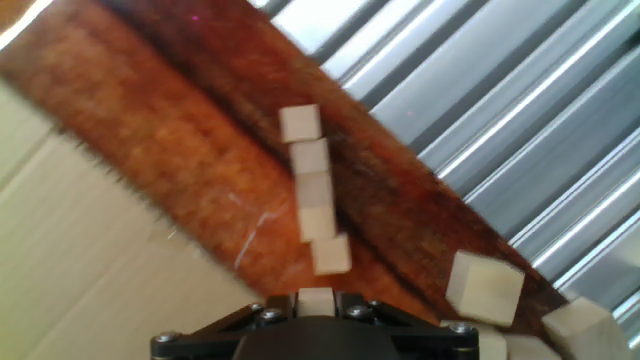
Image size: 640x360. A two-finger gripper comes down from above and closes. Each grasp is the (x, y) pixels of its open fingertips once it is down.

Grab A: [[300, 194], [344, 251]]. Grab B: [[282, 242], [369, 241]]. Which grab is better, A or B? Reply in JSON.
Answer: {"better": "B", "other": "too_narrow"}

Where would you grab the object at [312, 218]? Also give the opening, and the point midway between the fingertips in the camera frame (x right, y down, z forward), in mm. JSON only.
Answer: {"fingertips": [[278, 195], [349, 180]], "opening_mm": 44, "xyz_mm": [-5, 8, 272]}

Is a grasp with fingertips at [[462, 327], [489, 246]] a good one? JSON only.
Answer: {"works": false, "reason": "blocked"}

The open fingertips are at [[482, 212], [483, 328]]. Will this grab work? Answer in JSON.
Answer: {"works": false, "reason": "blocked"}

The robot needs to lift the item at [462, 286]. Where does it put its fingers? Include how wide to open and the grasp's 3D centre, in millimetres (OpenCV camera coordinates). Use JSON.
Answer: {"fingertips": [[430, 287], [520, 266]], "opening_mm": 55, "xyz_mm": [92, 61, 272]}

